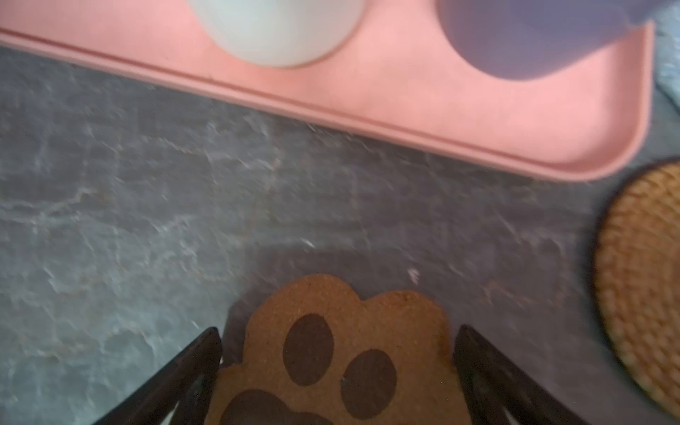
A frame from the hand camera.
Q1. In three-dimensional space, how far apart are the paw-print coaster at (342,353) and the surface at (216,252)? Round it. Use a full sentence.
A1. The distance of the paw-print coaster at (342,353) from the surface at (216,252) is about 7 cm.

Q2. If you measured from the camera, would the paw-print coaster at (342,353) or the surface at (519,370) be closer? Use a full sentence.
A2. In the comparison between the paw-print coaster at (342,353) and the surface at (519,370), the closer to the camera is the surface at (519,370).

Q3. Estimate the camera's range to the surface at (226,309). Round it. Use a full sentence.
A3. Measured from the camera, the surface at (226,309) is 10 cm away.

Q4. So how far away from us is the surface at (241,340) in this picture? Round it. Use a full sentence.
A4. The estimated depth of the surface at (241,340) from the camera is 10 cm.

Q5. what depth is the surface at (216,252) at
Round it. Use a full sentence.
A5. The z-distance from the camera to the surface at (216,252) is 11 cm.

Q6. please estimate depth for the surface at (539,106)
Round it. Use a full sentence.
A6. The surface at (539,106) lies at roughly 11 cm from the camera.

